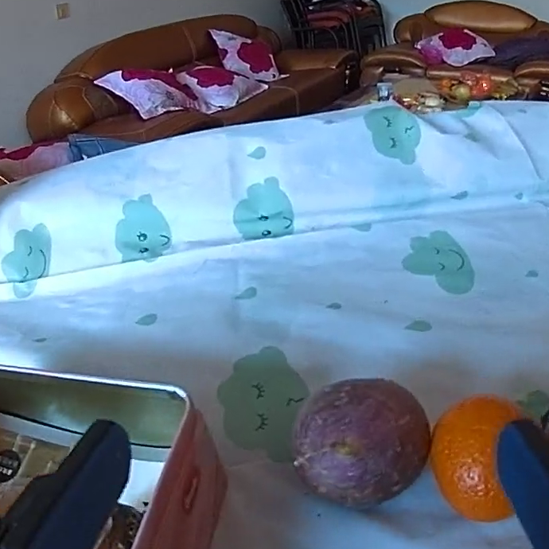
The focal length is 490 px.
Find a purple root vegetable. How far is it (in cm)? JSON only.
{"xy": [363, 434], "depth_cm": 15.2}
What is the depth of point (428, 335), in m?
0.250
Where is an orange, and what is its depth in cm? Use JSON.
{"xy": [465, 437], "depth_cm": 15.0}
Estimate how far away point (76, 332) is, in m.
0.278
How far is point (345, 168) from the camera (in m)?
0.363
